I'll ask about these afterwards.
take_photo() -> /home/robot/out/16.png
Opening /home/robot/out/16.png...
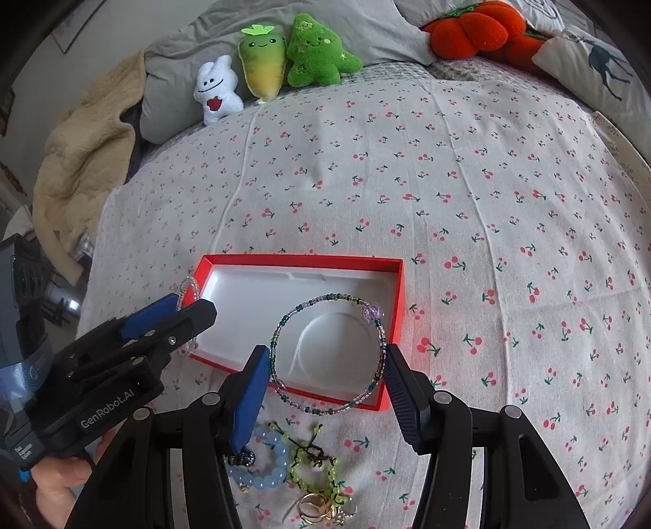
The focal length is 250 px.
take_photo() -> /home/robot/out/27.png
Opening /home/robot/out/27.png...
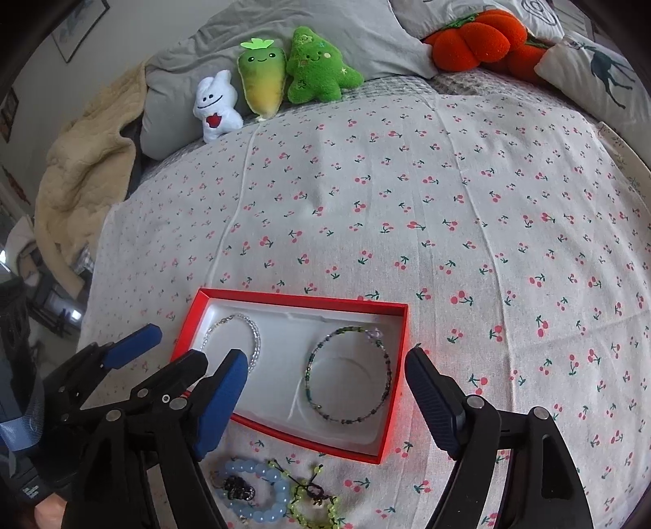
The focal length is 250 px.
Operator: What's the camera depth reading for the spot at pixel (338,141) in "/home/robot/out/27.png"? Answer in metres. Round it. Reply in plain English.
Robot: I'd say 0.30 m.
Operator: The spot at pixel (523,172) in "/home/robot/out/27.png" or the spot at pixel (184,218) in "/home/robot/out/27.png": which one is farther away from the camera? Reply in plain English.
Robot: The spot at pixel (184,218) in "/home/robot/out/27.png" sits farther back.
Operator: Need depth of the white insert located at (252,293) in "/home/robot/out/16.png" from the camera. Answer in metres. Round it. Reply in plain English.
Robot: 0.20 m from the camera.
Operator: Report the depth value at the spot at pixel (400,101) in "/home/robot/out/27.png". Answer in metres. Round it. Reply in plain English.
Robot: It's about 0.30 m away.
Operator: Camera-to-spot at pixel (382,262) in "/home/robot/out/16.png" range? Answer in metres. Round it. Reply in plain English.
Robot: The depth is 0.16 m.
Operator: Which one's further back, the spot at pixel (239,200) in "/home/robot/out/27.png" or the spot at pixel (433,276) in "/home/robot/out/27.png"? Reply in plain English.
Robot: The farther one is the spot at pixel (239,200) in "/home/robot/out/27.png".
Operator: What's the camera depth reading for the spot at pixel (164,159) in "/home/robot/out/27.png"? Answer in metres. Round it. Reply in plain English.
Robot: 0.63 m, roughly.
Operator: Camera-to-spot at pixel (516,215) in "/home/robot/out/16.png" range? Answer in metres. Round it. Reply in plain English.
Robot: Roughly 0.19 m from the viewpoint.
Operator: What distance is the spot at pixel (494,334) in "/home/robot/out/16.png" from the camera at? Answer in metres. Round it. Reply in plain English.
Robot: Depth: 0.16 m.
